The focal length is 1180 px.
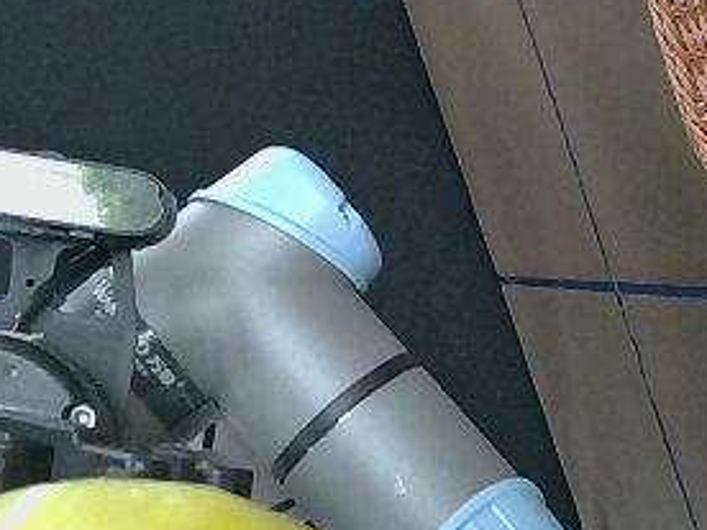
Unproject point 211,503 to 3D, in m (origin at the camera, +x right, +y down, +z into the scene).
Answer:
(-0.016, 0.028, 0.136)

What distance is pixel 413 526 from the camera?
1.520 ft

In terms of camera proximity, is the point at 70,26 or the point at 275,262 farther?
the point at 70,26

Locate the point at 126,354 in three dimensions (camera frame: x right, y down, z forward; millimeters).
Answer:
(-72, 29, 376)

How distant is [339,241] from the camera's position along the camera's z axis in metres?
0.512

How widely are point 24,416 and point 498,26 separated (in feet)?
2.625

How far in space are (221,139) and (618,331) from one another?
541mm

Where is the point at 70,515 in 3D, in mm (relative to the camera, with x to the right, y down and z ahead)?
(-30, 27, 127)

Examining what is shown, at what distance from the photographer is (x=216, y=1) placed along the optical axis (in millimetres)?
1354

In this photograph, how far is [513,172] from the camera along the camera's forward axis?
1.176 m

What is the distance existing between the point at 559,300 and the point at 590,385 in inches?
3.51

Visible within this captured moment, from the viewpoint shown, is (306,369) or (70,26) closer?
(306,369)

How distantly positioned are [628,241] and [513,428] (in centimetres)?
51.6

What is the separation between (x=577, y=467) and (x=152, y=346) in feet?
3.062

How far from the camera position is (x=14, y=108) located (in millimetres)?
1330

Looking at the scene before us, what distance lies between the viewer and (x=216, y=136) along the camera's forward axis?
135.9cm

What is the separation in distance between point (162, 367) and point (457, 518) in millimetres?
132

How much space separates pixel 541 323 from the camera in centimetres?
127.8

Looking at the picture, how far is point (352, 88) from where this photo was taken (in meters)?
1.374

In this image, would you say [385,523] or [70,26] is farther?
[70,26]

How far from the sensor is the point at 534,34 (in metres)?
0.979
